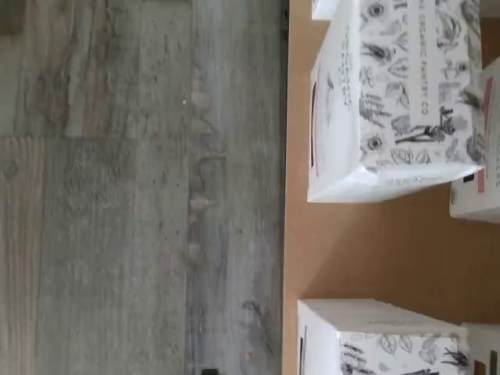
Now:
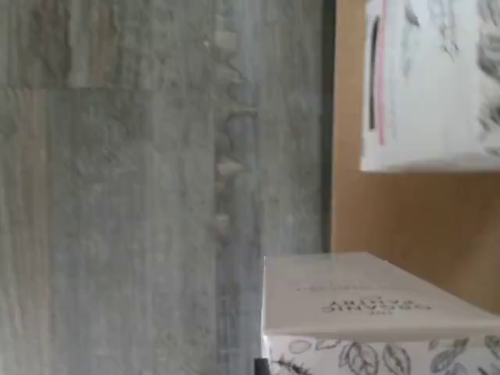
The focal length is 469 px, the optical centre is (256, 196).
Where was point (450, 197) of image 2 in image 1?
[379, 225]
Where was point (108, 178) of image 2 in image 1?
[95, 211]
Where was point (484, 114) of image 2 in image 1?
[364, 145]
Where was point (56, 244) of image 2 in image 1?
[46, 268]
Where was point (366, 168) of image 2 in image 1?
[310, 200]
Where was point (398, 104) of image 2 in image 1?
[325, 145]
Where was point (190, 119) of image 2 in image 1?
[168, 163]
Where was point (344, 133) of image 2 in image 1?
[294, 173]
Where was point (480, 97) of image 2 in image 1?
[361, 133]
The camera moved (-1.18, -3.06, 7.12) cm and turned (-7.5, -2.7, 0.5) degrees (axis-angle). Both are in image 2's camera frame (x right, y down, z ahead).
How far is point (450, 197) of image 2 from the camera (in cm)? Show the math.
In image 1: (379, 225)
Lens distortion: small
Without the rotation = (379, 225) rotated by (7.5, 2.7, -0.5) degrees = (403, 162)
Parallax in x = 403 − 450 = -47 px
Pixels from centre = 403 − 256 = 147 px
Depth = (focal length × move right − pixels from centre × move ahead) ÷ parallax = (469 × (-1.18) − 147 × 7.12) ÷ (-47) = (-553.42 − 1046.64) ÷ (-47) = -1600.06 ÷ (-47) = 34.0 cm
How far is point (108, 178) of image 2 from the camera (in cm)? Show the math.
In image 1: (95, 211)
Lens distortion: small
Without the rotation = (95, 211) rotated by (7.5, 2.7, -0.5) degrees = (119, 151)
Parallax in y = 151 − 178 = -27 px
Pixels from centre = 151 − 196 = -45 px
Depth = (focal length × move down − pixels from centre × move ahead) ÷ parallax = (469 × (-3.06) − (-45) × 7.12) ÷ (-27) = (-1435.14 − (-320.4)) ÷ (-27) = -1114.74 ÷ (-27) = 41.3 cm
